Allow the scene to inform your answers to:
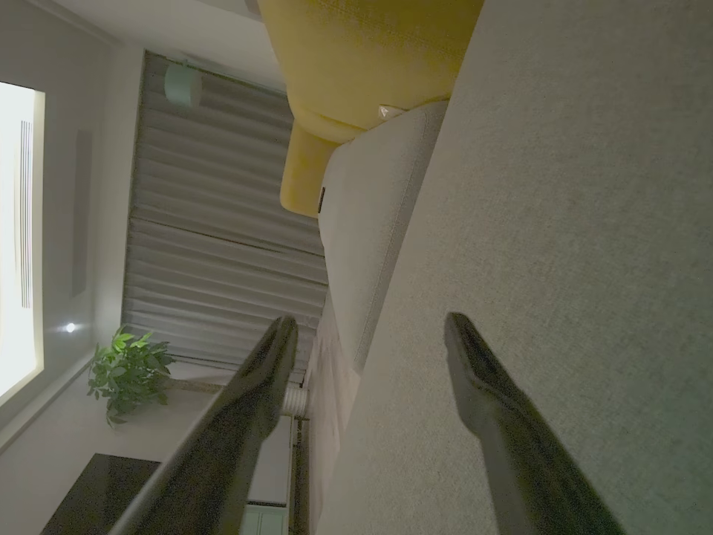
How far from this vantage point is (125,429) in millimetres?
2965

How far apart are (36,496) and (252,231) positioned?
263.8 centimetres

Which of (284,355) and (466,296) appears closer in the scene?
(284,355)

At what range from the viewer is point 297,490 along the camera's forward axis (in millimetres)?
2811

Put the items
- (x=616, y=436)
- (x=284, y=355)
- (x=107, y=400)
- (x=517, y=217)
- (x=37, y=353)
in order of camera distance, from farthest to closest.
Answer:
1. (x=107, y=400)
2. (x=37, y=353)
3. (x=517, y=217)
4. (x=616, y=436)
5. (x=284, y=355)

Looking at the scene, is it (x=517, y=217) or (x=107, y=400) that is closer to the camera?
(x=517, y=217)

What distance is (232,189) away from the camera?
12.064ft

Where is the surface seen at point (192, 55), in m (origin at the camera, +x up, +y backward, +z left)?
(1.612, -2.913, 1.246)

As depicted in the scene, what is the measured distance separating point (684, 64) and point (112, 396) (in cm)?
381.4

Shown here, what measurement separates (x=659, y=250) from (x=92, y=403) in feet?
13.285

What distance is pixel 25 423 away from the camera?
271.0 cm

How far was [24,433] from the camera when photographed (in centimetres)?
266.4

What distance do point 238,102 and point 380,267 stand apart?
3.372m

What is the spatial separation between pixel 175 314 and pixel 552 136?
4.276 meters

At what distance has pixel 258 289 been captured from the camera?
395.5 centimetres

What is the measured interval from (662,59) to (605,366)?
129 mm

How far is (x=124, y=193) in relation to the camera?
3.506 m

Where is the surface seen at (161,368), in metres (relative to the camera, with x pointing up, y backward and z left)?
(-0.926, -3.329, 1.791)

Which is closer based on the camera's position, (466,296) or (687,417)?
(687,417)

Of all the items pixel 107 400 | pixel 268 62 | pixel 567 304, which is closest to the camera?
pixel 567 304

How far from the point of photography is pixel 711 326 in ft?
0.363

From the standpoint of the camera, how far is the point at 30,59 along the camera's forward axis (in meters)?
2.454

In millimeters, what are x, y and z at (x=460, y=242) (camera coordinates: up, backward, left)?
(19, -277, -78)
